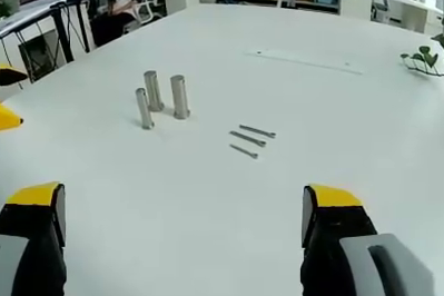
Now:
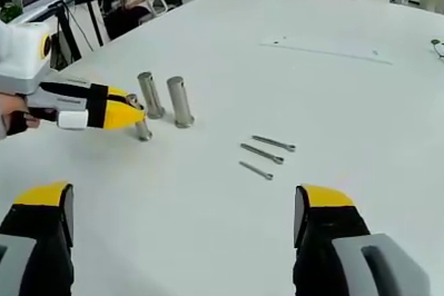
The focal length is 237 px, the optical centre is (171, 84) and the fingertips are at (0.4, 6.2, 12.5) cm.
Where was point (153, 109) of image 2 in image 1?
[154, 103]
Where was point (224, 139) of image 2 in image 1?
[216, 129]
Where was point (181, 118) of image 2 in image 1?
[180, 111]
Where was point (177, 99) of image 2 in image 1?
[177, 95]
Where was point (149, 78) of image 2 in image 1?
[154, 76]
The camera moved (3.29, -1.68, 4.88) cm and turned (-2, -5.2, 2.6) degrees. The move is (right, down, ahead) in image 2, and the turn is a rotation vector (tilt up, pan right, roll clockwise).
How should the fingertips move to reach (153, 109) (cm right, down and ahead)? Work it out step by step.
Match in image 1: (154, 103)
Lens distortion: small
Corrected for the turn = (154, 103) rotated by (2, 5.2, -2.6) degrees = (176, 95)
Disparity in x = 176 - 153 = 23 px
Pixels from centre = 176 - 171 = 5 px
Depth = (focal length * move right - pixels from centre * move ahead) / disparity = (237 * 3.29 - 5 * 4.88) / 23 = (779.73 - 24.4) / 23 = 755.33 / 23 = 32.8 cm
Right of the camera = (x - centre x) * depth / focal length = (153 - 171) * 32.8 / 237 = -2.5 cm
Down from the camera = (y - centre y) * depth / focal length = (109 - 84) * 32.8 / 237 = 3.5 cm
Offset = (right, down, depth) - fingertips = (-2.5, 3.5, 32.8) - (0.4, 6.2, 12.5) = (-2.9, -2.7, 20.3) cm
Would closing now pinch that exact spot? no
